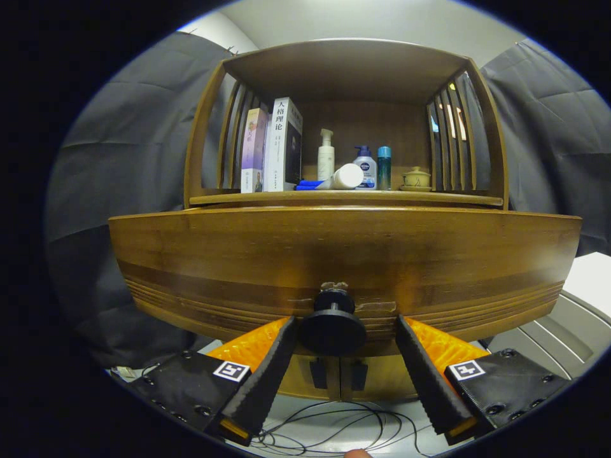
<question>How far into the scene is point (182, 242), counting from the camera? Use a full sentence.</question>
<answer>Point (182, 242) lies at roughly 0.150 m from the camera.</answer>
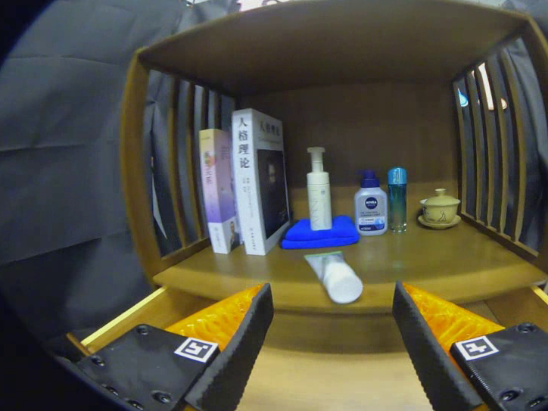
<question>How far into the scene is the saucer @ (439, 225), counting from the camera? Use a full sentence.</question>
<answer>The saucer @ (439, 225) lies at roughly 0.390 m from the camera.</answer>
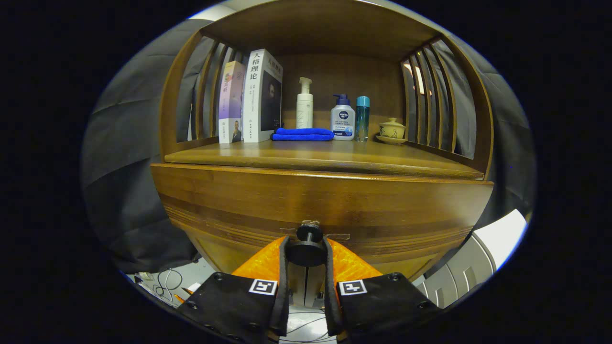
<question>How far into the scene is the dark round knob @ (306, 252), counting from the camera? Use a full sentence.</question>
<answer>The dark round knob @ (306, 252) lies at roughly 0.117 m from the camera.</answer>
